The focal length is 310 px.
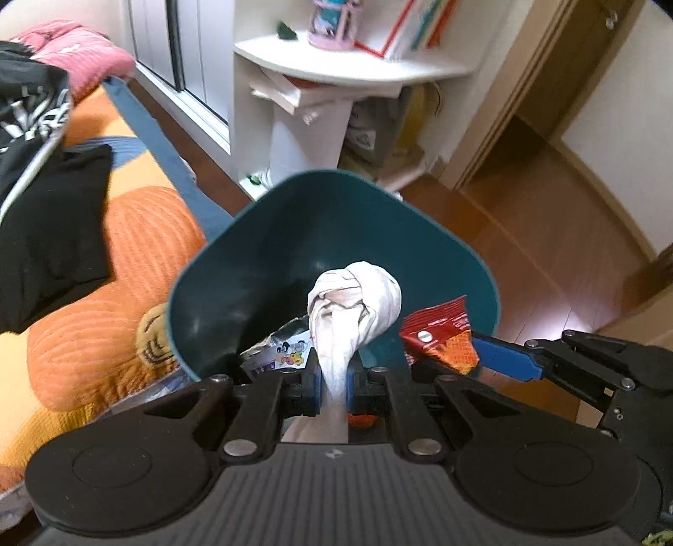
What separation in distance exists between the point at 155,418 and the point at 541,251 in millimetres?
1176

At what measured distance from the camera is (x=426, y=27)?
52.0 centimetres

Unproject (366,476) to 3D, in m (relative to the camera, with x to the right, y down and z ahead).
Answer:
(0.006, 0.037, 0.053)

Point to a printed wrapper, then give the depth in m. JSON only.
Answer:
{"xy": [282, 348], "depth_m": 0.426}

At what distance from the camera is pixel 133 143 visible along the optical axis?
1.070 ft

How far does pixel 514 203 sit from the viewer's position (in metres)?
1.03

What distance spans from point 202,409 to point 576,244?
140.2cm

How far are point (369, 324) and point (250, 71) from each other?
63.1 cm

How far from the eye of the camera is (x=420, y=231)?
0.29 metres

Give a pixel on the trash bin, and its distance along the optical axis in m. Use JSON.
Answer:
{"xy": [269, 269], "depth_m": 0.334}

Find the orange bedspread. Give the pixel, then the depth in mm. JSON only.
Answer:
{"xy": [125, 234], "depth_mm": 270}

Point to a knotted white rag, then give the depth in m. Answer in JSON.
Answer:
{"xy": [356, 294], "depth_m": 0.147}

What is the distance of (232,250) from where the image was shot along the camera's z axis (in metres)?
0.25

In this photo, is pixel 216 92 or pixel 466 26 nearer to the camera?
pixel 466 26

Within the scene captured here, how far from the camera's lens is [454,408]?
0.240 feet

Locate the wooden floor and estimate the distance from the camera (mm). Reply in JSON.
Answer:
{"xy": [547, 234], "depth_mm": 988}

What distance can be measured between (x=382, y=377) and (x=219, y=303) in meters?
0.21

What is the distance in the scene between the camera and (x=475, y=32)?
539mm

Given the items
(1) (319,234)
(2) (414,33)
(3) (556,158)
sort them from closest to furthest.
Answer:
1. (1) (319,234)
2. (2) (414,33)
3. (3) (556,158)

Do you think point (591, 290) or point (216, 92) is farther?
point (591, 290)

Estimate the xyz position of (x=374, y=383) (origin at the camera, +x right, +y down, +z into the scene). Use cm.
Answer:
(1.4, 3.5, 10.4)

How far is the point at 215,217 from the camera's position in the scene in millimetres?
325
